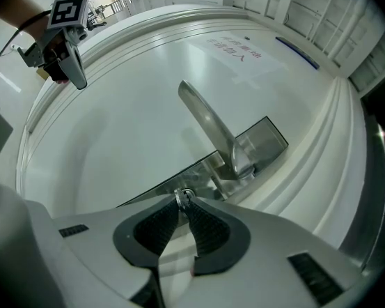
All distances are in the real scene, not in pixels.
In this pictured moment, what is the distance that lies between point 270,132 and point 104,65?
628mm

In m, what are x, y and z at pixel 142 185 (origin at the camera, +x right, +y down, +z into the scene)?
(-0.079, 0.052, 0.157)

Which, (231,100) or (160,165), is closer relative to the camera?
(160,165)

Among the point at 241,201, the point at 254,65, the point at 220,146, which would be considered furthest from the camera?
the point at 254,65

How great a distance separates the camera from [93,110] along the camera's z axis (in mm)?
203

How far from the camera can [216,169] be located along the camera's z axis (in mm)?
151

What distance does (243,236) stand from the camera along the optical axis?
4.7cm

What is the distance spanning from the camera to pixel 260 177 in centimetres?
14.9

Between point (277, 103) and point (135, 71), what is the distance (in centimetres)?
38.7

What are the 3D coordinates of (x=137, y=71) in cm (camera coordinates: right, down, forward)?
(-16.3, -24.2, 23.0)

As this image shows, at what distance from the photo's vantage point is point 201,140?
0.172 m

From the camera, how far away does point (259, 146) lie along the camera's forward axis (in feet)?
0.529

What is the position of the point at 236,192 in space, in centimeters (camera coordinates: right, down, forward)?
(6.4, 5.5, 14.3)

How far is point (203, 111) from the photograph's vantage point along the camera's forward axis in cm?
10.5

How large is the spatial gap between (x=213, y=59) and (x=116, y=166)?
0.350m

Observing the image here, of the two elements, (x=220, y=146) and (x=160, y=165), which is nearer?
(x=220, y=146)

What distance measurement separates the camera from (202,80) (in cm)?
20.5

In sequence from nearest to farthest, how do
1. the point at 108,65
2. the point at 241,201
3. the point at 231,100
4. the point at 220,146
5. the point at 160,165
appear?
the point at 220,146 < the point at 241,201 < the point at 160,165 < the point at 231,100 < the point at 108,65

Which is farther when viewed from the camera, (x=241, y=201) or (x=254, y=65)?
(x=254, y=65)

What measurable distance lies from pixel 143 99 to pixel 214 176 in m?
0.211

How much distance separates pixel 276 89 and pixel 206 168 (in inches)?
10.59

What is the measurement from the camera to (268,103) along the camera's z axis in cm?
18.5

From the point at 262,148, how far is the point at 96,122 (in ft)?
1.183
